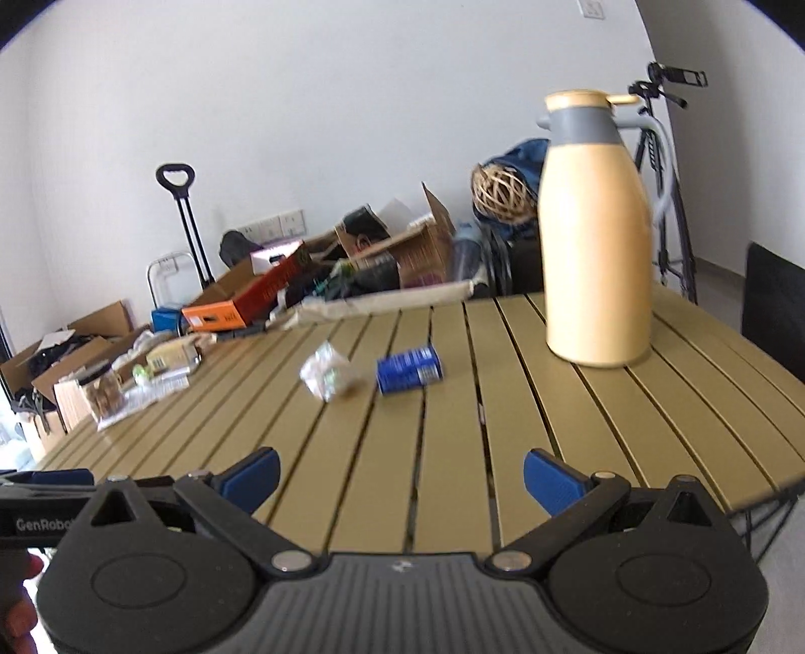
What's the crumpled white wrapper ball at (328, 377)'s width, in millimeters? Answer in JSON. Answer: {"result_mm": 61}
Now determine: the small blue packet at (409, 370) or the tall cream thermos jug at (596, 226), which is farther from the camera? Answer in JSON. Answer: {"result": "small blue packet"}
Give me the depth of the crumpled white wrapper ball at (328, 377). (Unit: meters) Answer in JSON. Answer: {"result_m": 0.427}
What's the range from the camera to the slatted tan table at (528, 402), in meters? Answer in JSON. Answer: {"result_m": 0.364}
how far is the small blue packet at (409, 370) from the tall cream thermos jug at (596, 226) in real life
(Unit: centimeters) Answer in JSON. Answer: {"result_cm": 26.3}
